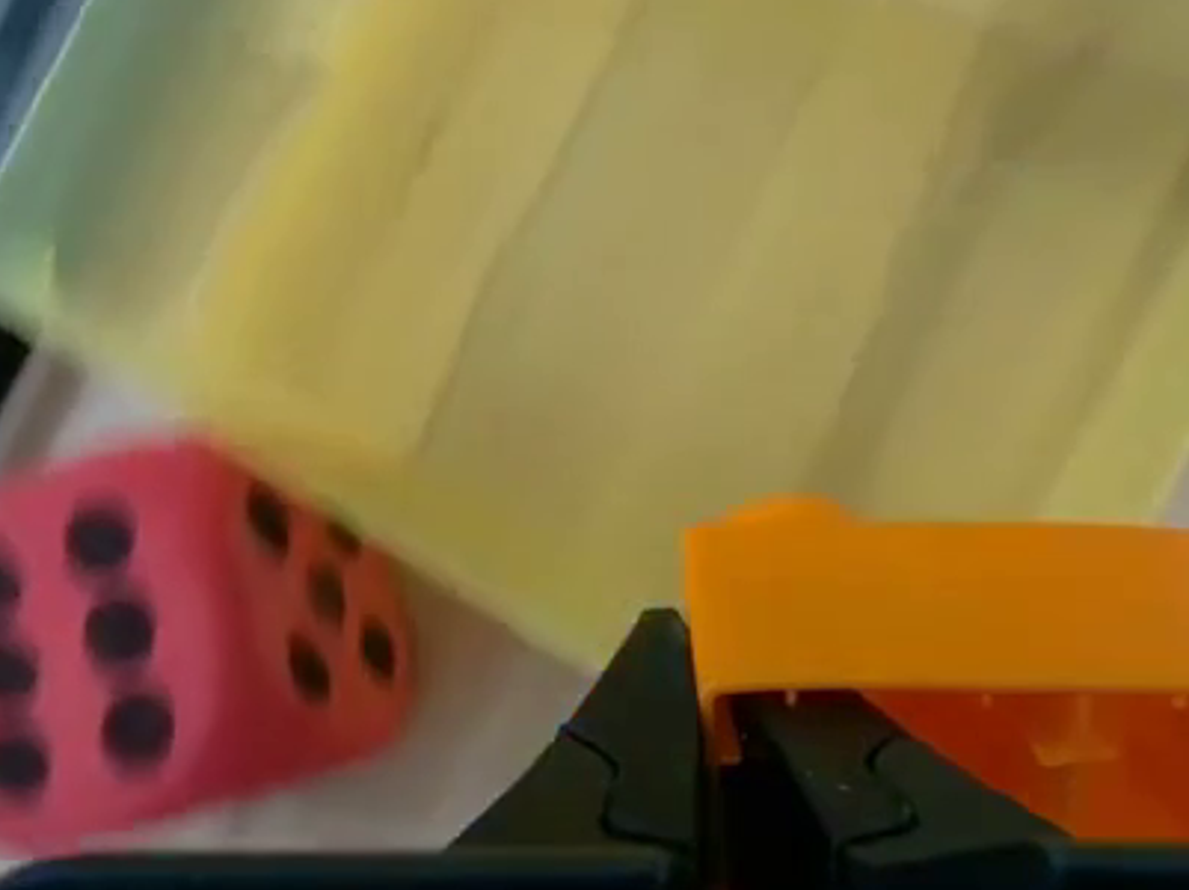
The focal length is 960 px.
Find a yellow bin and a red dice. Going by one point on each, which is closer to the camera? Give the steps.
Yellow bin: pixel (597, 232), depth ≈ 25.9 cm
Red dice: pixel (164, 636), depth ≈ 18.8 cm
Compare the depths: 18.8 < 25.9
Answer: red dice
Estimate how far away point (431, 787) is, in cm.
25.6
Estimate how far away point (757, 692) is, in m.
0.082
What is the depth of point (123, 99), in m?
0.247
